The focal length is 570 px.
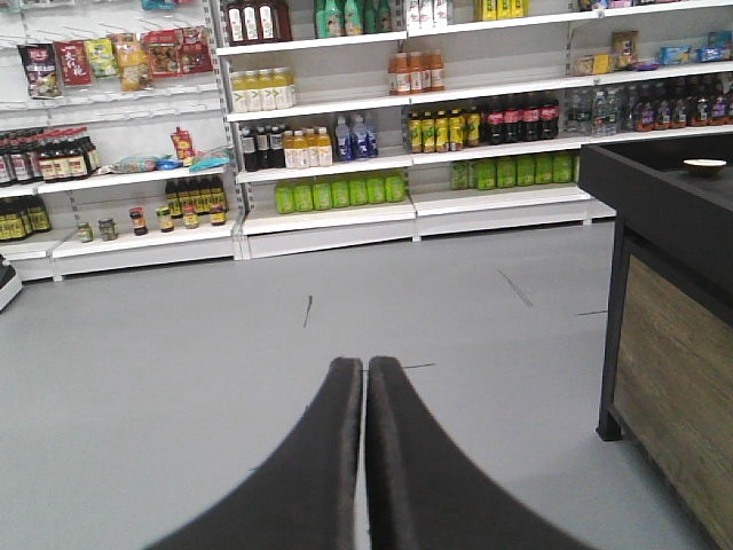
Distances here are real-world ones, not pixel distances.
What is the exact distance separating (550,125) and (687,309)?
82.60 inches

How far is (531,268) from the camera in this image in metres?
2.496

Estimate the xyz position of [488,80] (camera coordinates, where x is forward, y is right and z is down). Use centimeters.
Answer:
(308.6, 68.0, -96.5)

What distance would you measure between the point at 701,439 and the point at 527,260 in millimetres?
1591

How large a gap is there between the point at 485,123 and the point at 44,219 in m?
2.458

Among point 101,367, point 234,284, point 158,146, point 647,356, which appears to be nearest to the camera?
point 647,356

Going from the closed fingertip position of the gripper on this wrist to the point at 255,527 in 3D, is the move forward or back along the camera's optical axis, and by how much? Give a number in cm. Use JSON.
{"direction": "back", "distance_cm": 5.9}

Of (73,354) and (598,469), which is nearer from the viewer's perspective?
(598,469)

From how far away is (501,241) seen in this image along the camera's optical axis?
285.4cm

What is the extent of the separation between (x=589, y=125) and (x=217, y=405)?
2.382 m

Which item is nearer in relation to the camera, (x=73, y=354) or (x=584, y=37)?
(x=73, y=354)

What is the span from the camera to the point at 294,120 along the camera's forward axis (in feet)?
9.921

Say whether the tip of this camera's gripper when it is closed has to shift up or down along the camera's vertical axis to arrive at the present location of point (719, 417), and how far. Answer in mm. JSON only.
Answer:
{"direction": "down", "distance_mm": 244}

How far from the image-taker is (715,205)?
2.750ft

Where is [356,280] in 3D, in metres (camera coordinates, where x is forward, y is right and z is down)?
(2.563, -0.029, 0.099)

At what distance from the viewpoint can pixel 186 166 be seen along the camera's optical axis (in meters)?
2.872

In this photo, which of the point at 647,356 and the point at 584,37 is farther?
the point at 584,37

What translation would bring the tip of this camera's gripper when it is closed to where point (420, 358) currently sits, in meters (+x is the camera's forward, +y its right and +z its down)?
(1.784, 0.194, 0.306)

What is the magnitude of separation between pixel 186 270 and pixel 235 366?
1043 millimetres

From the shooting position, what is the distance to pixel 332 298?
239.4cm

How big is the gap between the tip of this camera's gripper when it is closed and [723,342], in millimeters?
1033

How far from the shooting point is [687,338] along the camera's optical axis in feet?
3.457

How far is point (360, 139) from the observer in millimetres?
2893

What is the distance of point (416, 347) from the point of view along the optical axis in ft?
6.436

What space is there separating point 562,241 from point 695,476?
5.962 ft

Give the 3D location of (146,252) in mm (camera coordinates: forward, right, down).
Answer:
(2886, -1098, -29)

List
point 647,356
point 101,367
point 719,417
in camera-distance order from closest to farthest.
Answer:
point 719,417
point 647,356
point 101,367
